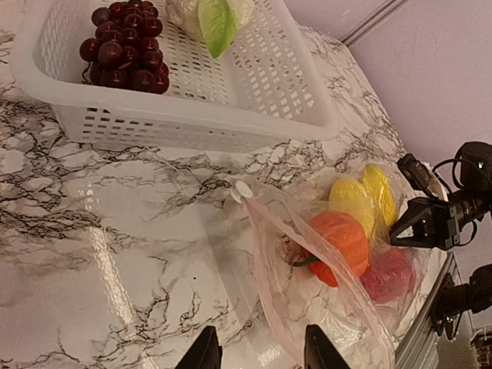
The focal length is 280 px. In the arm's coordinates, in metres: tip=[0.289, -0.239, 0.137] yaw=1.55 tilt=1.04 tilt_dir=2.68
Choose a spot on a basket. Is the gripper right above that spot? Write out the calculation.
Basket: at (260, 96)
Going straight down, the gripper lands at: (163, 326)
Error right in the picture ≈ 0.069 m
Error up in the picture ≈ 0.244 m
Picture right, in the arm's axes = (cos(yaw), sin(yaw)) = (cos(1.55), sin(1.55)) = (0.021, 1.000)
Picture up, in the arm's axes = (-sin(yaw), cos(yaw)) = (-1.000, 0.021)
Move = error right × picture right + error up × picture up = 0.069 × (0.021, 1.000) + 0.244 × (-1.000, 0.021) = (-0.243, 0.074) m
Goal = tip + move = (0.289, -0.239) + (-0.243, 0.074) = (0.046, -0.165) m
Length of the move = √((-0.243)² + 0.074²) = 0.254 m
Lined up (within 0.02 m)? 0.254 ≥ 0.02, so no
